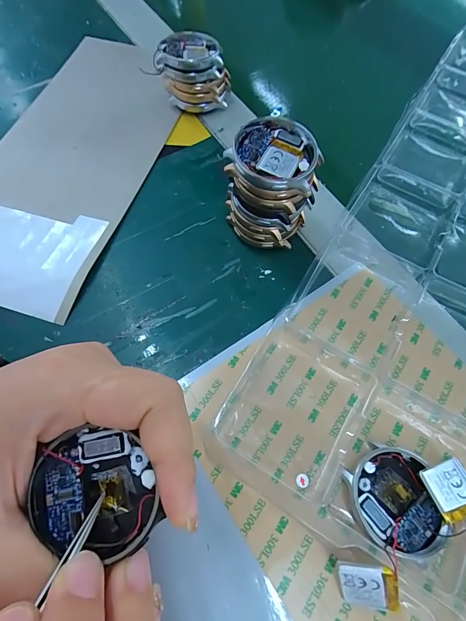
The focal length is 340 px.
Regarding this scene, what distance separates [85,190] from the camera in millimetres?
333

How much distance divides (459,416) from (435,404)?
0.013 metres

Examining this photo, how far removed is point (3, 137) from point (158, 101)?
129 millimetres

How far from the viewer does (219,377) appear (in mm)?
191

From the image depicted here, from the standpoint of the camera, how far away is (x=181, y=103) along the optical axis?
0.904 ft

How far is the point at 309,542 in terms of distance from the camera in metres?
0.160

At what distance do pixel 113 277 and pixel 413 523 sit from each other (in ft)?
0.688

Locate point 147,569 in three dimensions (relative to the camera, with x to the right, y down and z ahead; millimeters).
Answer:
(-28, 84, 110)

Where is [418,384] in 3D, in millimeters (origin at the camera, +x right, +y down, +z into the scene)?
(103, 41, 189)

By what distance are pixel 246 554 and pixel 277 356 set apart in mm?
97

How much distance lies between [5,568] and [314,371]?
152 mm

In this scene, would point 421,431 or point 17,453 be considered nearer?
point 17,453

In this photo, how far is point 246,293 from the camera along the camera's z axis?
21.6 centimetres

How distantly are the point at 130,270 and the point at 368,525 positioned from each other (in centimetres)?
19.3

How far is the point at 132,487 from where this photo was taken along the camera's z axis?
11.9 cm

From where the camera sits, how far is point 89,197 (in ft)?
1.110

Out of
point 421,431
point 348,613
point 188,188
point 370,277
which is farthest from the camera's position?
point 188,188

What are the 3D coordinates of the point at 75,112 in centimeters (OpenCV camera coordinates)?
(-13.6, -17.1, 29.6)

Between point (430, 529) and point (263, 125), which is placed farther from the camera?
point (263, 125)

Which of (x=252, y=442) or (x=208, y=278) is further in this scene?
(x=208, y=278)

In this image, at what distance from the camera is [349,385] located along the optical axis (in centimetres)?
18.9

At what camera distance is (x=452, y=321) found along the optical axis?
20.5cm

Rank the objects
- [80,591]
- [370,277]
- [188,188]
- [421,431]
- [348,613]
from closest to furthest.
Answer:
[80,591] → [348,613] → [421,431] → [370,277] → [188,188]
